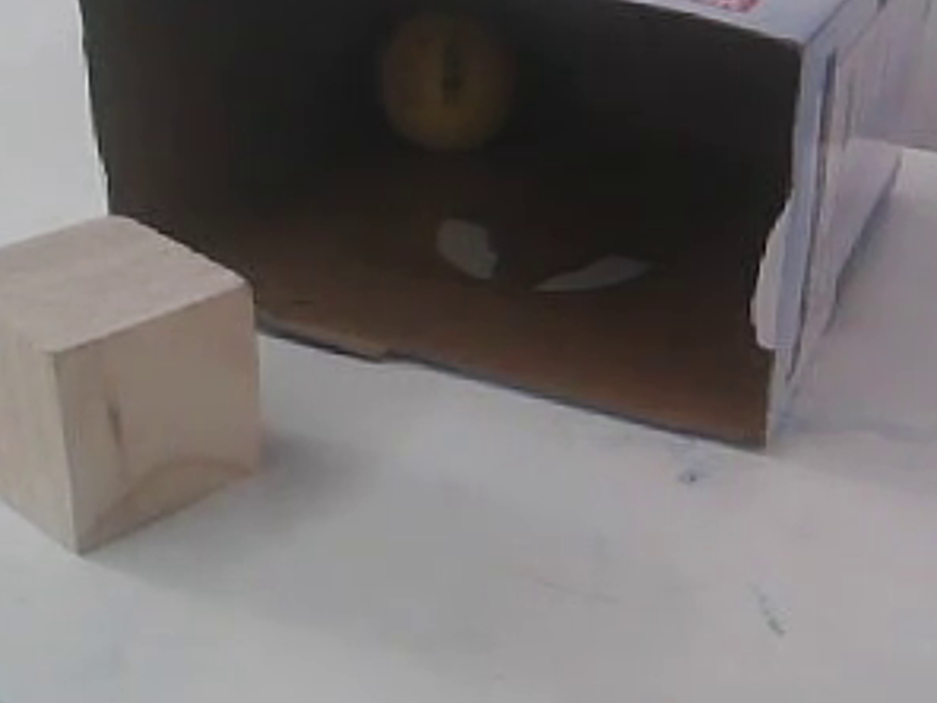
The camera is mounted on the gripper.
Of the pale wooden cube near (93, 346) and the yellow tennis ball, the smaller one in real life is the yellow tennis ball.
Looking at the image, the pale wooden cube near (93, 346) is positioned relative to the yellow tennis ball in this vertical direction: down.
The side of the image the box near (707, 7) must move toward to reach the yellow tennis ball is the left.
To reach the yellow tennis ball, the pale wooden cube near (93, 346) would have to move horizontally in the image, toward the right.
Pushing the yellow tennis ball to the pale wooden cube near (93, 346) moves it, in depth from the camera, closer
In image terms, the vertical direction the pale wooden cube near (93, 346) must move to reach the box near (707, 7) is up.
